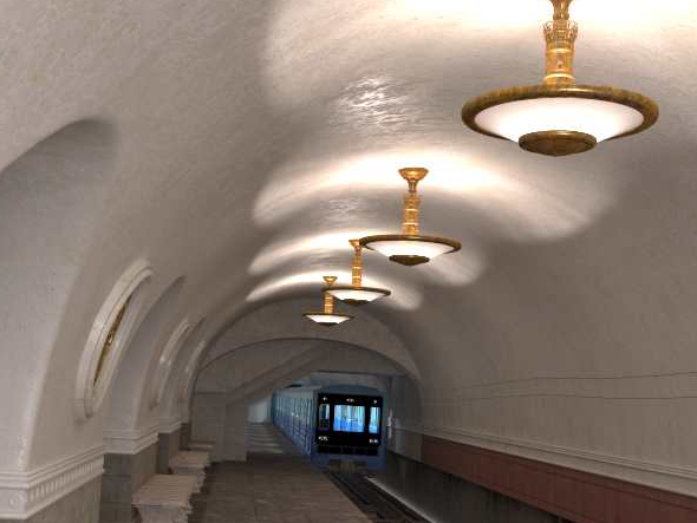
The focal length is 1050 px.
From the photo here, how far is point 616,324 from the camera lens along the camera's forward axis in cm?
1145

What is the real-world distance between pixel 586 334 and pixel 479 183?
9.64ft

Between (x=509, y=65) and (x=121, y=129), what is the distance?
329cm

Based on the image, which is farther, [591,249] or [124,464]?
[124,464]

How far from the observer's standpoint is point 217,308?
1702cm

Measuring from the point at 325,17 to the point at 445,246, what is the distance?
491cm

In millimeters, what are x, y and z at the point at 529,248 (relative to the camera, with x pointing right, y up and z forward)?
(2064, 146, 12034)

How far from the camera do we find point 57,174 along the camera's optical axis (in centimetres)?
509

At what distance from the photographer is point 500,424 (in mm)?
17761

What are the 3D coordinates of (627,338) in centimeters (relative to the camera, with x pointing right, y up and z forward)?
(299, -82, 1131)

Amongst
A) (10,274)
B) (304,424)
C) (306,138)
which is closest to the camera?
(10,274)

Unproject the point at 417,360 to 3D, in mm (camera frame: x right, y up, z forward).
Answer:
(1585, -2284, 24121)

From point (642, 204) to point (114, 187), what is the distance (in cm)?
516

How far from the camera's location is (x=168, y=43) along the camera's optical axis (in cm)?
428

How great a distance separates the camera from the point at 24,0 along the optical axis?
9.50ft

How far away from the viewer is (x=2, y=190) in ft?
17.0

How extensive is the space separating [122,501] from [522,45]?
7.22 m

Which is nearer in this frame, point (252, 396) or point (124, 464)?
point (124, 464)

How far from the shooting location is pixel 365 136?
346 inches

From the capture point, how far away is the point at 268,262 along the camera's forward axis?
51.0ft

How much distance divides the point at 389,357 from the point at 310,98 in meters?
18.0

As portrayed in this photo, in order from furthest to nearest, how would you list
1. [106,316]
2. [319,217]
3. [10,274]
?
[319,217] → [106,316] → [10,274]

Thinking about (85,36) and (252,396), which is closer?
(85,36)
